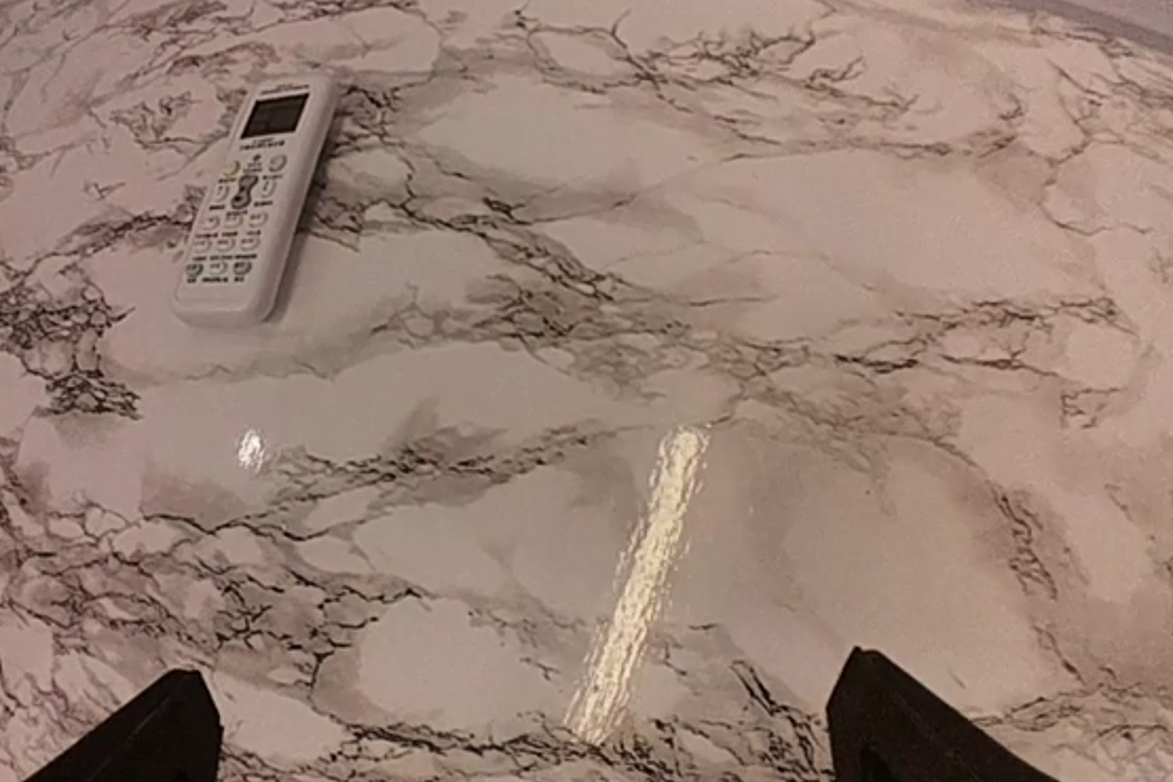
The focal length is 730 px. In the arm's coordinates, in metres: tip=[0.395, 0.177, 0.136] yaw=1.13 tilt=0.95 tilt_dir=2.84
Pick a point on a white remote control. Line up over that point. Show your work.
White remote control: pixel (239, 239)
Where the gripper would land: (601, 696)
Gap right in the picture ≈ -0.137 m
Gap up in the picture ≈ 0.173 m
Picture right, in the arm's axes = (cos(yaw), sin(yaw)) = (cos(1.13), sin(1.13)) = (0.427, 0.904)
Picture up, in the arm's axes = (-sin(yaw), cos(yaw)) = (-0.904, 0.427)
Move = gap right × picture right + gap up × picture up = -0.137 × (0.427, 0.904) + 0.173 × (-0.904, 0.427) = (-0.215, -0.050) m
Goal = tip + move = (0.395, 0.177) + (-0.215, -0.050) = (0.180, 0.127) m
Distance to move = √((-0.215)² + (-0.050)²) = 0.221 m
Already lined up (within 0.02 m)? 0.221 ≥ 0.02, so no
